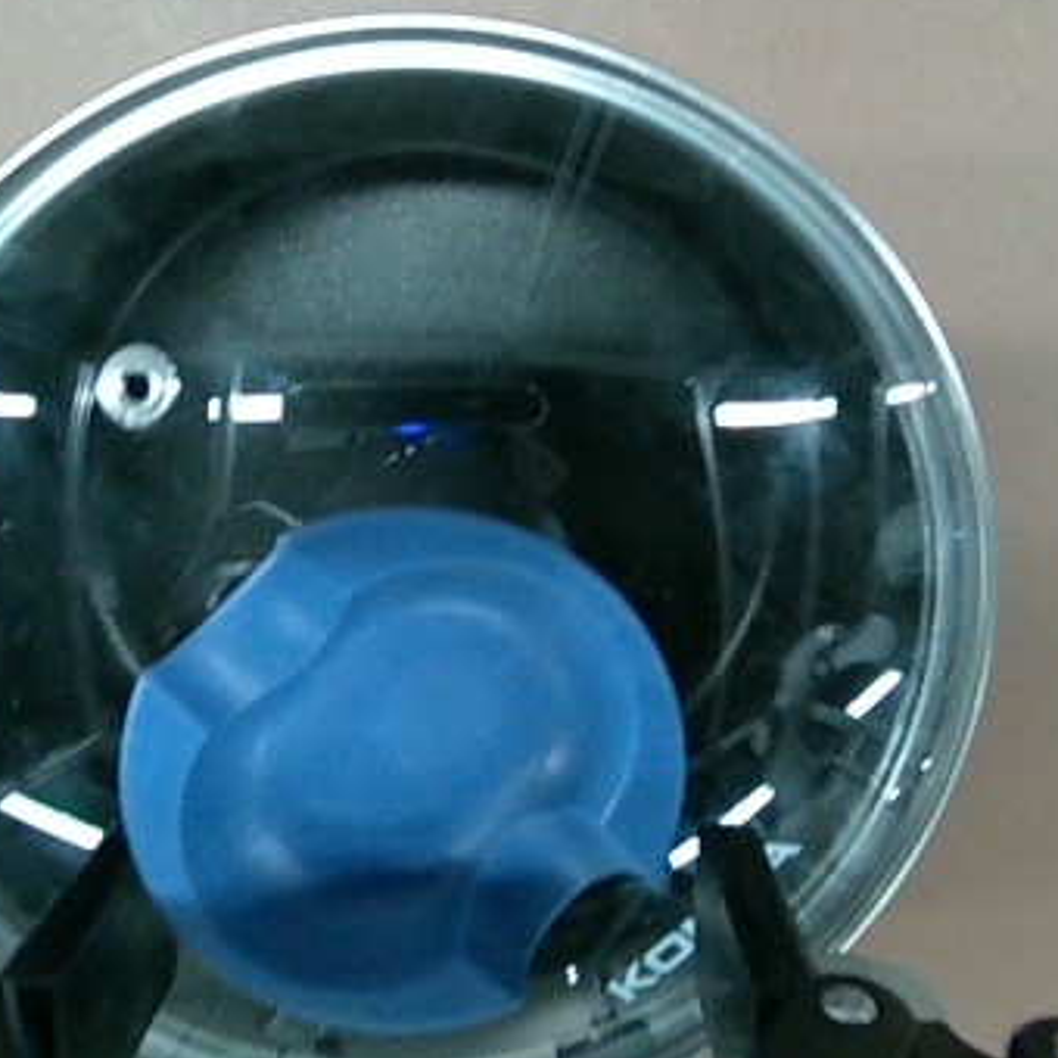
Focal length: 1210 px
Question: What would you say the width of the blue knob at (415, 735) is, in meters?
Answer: 0.058 meters

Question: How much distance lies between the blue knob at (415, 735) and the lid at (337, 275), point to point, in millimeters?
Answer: 76 millimeters

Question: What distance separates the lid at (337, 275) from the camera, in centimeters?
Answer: 17.8 centimeters

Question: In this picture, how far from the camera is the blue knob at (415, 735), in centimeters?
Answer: 12.7 centimeters

